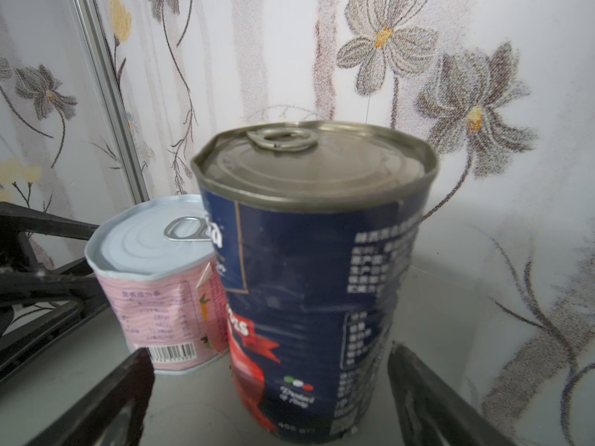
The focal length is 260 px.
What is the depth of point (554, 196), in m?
0.21
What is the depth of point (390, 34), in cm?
24.4
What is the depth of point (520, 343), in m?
0.27
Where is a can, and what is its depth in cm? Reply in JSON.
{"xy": [150, 255], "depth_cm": 12.2}
